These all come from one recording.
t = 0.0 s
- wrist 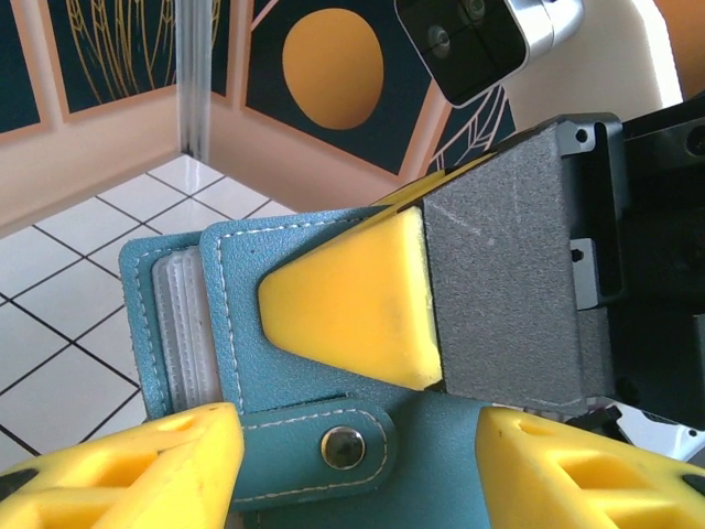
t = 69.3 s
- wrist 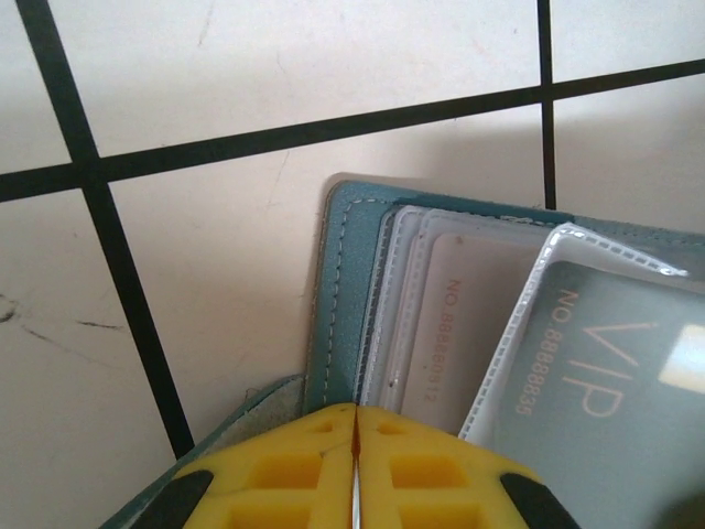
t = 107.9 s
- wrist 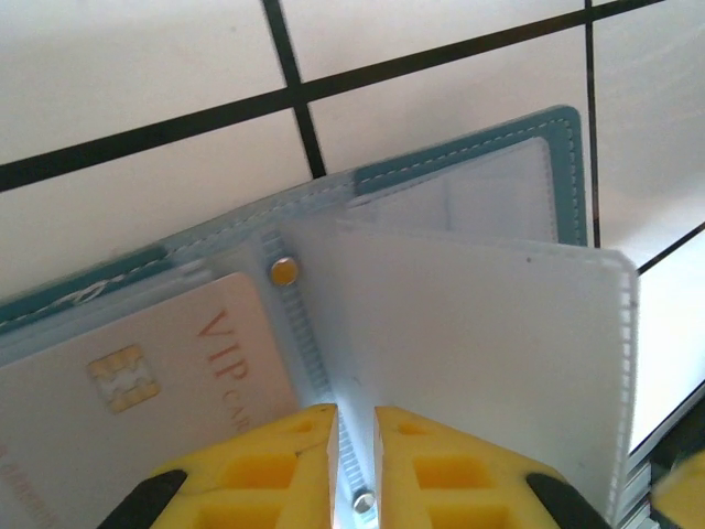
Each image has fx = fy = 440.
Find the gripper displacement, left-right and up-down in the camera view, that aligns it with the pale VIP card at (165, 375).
Left 3.5 cm / up 2.0 cm.
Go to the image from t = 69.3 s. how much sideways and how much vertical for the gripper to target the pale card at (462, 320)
Right 2.2 cm / up 2.2 cm.
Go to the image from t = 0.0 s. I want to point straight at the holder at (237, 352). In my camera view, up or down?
Up.
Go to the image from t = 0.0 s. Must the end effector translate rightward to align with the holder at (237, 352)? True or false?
False.
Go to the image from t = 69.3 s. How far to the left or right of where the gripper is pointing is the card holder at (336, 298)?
Left 0.4 cm.
